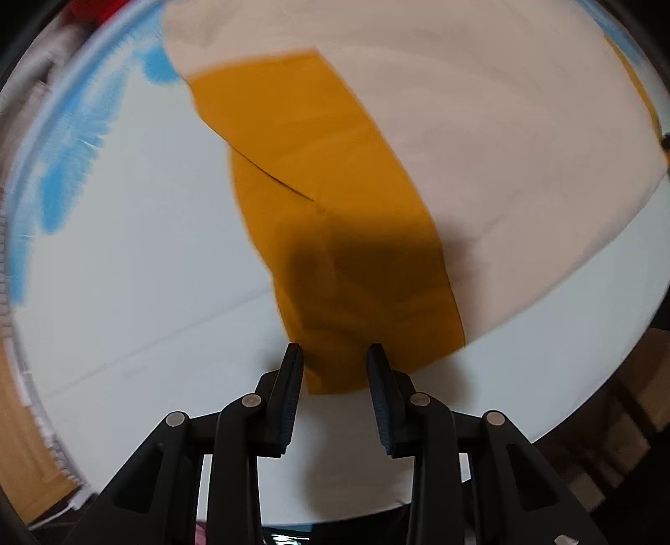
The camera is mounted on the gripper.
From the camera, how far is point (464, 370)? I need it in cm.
13.2

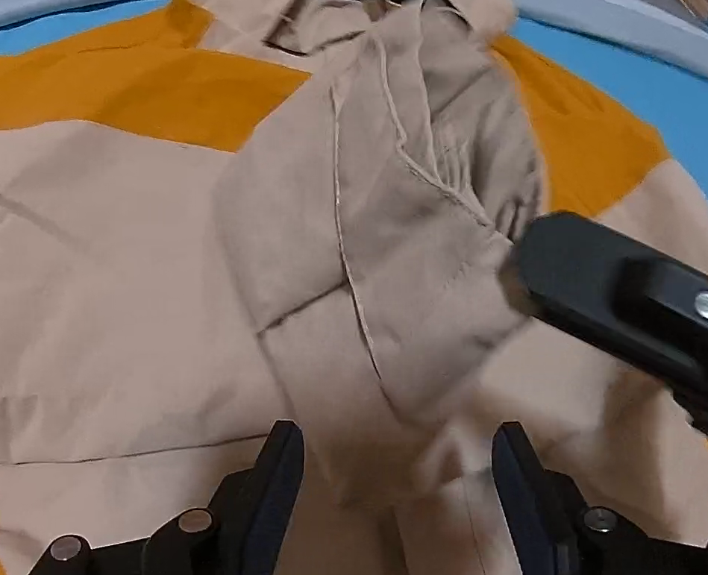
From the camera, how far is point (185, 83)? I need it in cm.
23.3

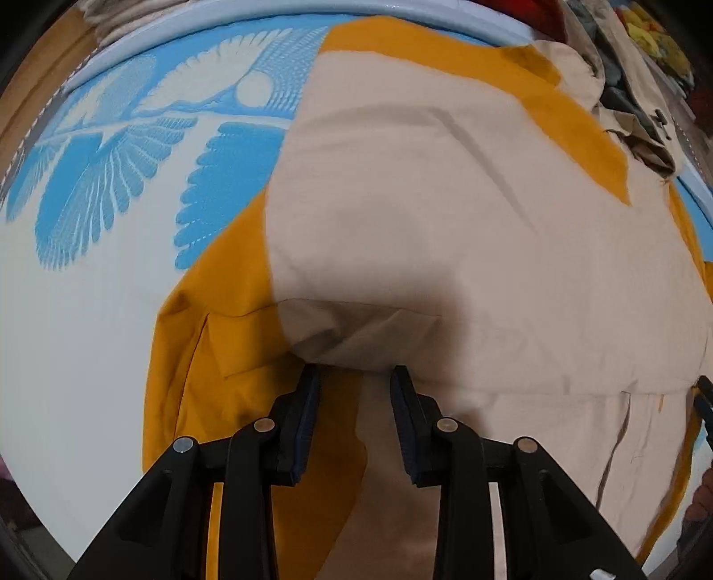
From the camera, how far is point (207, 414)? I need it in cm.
10.4

